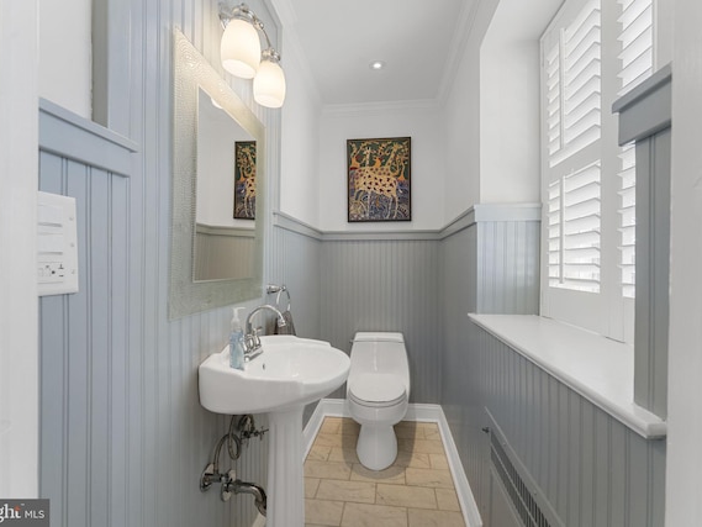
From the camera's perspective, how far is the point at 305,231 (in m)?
2.09

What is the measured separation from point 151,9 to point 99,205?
517 mm

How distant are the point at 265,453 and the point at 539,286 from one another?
1.48 m

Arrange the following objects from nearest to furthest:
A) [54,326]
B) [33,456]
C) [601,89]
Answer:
[33,456]
[54,326]
[601,89]

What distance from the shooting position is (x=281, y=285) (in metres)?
1.69

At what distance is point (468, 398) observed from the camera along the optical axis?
1628 millimetres

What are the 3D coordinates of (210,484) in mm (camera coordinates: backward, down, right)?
(-1048, 711, -450)

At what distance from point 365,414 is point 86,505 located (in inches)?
49.7

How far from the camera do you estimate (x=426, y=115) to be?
244 cm

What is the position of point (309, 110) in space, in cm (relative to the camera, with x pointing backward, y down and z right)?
(-224, -106, -29)

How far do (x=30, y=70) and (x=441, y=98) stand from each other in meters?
2.43

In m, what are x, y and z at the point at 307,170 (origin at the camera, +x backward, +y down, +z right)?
(-2.24, -0.64, -0.29)

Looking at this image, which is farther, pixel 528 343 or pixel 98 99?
pixel 528 343

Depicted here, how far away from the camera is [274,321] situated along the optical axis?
5.28ft

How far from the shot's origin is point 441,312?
2.38m

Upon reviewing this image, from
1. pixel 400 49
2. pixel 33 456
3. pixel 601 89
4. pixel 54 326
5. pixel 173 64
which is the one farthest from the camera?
pixel 400 49

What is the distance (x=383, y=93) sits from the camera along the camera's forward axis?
2.32m

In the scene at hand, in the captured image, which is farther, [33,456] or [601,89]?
[601,89]

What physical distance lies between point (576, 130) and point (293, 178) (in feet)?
4.60

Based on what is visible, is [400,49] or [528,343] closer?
[528,343]

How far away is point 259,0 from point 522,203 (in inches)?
58.6

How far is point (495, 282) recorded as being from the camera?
1.47 m

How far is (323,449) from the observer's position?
2031mm
